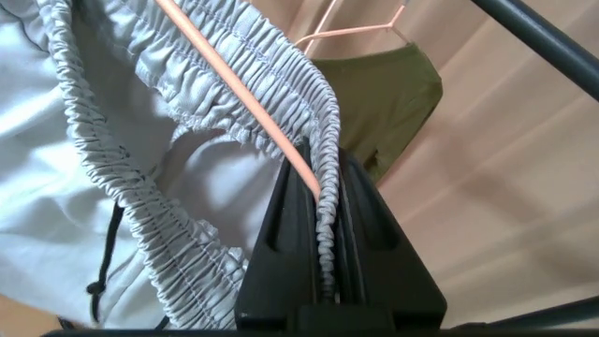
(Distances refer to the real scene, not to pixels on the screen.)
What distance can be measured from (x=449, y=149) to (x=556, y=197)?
0.19 metres

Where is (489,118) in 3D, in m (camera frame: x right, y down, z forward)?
(0.346, -0.091, 0.546)

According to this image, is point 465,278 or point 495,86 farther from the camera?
point 465,278

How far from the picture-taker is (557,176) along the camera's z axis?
1.687 feet

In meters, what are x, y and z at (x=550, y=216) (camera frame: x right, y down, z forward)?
(0.456, 0.085, 0.546)

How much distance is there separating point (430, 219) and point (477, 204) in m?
0.12

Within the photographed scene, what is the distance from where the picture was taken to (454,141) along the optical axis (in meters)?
0.60

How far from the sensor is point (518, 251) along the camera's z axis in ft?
2.00

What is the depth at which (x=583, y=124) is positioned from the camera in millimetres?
463

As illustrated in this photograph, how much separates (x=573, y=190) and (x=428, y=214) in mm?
269

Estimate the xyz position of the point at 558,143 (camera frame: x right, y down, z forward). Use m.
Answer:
(0.425, -0.042, 0.494)

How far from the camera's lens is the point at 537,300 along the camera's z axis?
2.022 feet

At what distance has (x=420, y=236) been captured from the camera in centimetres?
75.5

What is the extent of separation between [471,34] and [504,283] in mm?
517

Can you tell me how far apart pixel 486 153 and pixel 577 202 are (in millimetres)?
157

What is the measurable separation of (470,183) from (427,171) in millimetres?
87

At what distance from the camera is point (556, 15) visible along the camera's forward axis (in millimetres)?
428

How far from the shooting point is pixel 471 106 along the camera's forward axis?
558mm

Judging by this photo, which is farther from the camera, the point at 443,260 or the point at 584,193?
the point at 443,260

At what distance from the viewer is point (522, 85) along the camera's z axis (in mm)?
493

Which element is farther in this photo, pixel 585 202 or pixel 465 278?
pixel 465 278
